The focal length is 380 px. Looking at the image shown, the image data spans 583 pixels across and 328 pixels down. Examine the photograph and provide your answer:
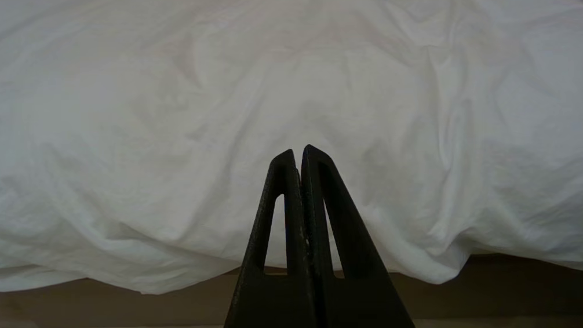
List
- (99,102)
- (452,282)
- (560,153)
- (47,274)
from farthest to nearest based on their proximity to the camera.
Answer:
1. (452,282)
2. (47,274)
3. (99,102)
4. (560,153)

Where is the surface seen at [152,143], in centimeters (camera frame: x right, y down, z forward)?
(-16.1, -2.4, 42.7)

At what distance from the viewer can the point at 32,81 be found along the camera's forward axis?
47.4cm

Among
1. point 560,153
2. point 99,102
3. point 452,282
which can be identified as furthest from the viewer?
point 452,282

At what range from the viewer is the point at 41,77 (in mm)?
477

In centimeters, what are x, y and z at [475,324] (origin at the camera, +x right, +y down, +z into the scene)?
(39.5, 34.6, 82.0)

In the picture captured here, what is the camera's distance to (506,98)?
1.387 feet

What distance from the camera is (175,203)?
0.412 m

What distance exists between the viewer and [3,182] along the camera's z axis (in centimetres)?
41.9

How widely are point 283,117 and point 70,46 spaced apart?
0.362m

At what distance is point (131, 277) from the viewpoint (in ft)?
1.552

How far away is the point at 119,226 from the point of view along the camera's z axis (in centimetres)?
41.3

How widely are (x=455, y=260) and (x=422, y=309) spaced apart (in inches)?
16.72

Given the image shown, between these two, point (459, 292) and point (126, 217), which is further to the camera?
point (459, 292)

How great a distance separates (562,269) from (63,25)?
0.986 m

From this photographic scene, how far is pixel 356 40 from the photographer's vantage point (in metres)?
0.482

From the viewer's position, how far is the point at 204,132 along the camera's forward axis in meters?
0.434

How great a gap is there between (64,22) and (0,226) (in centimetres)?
37.1

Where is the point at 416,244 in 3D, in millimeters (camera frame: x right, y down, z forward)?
(143, 93, 440)

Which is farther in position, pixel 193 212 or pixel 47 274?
pixel 47 274

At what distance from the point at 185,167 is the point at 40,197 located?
0.172 meters

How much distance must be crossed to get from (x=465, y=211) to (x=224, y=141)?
274mm

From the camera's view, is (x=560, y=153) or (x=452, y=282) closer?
(x=560, y=153)
